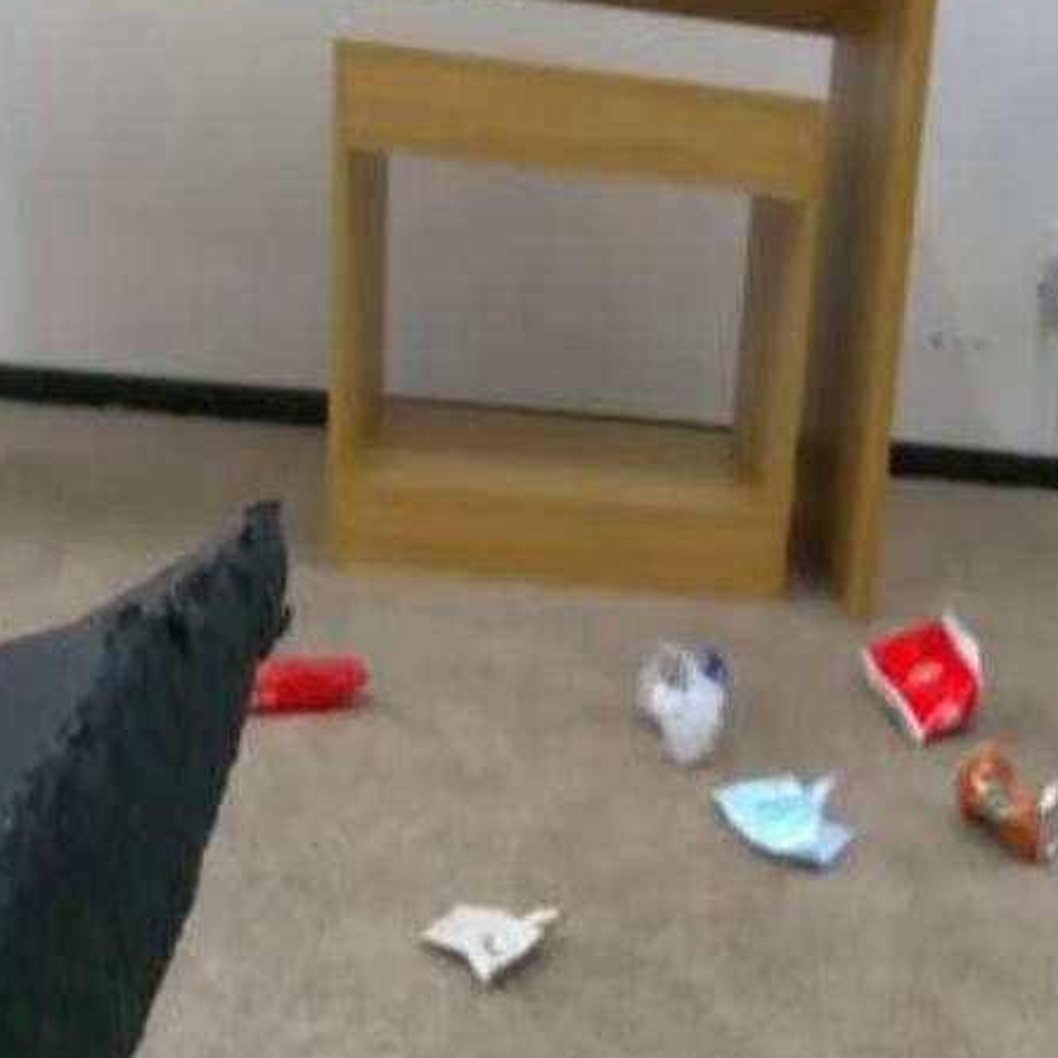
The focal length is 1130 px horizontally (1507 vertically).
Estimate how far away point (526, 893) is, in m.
0.876
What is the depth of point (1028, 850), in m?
1.005
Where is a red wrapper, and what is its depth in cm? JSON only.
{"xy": [921, 668], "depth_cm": 121.6}
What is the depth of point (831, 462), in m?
1.535
